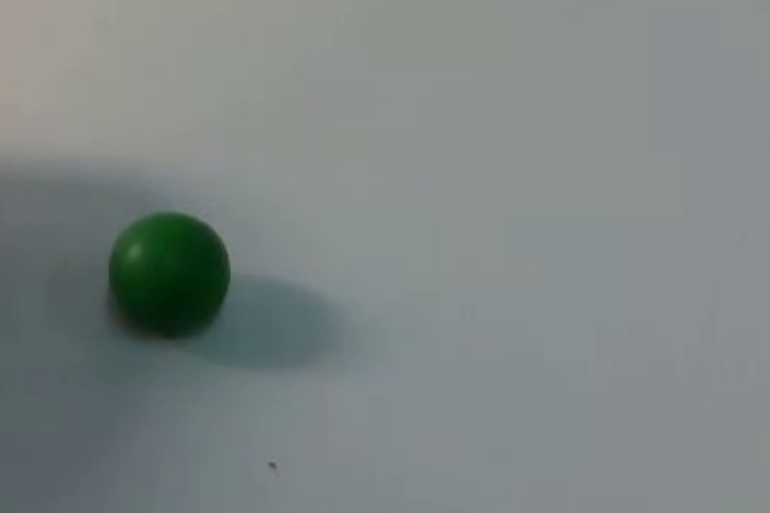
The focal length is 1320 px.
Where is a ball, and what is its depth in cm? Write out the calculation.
Position in the image: (172, 272)
Edge pixels: (170, 211), (170, 340)
Size in pixels = 340 - 211 = 129 px
Real size ≈ 4.7 cm
Distance from the camera = focal length × real size / size in pixels = 1320 × 4.7 / 129 = 48.1 cm
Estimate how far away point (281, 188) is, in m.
0.541
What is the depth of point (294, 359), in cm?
47.9
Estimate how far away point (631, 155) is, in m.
0.557
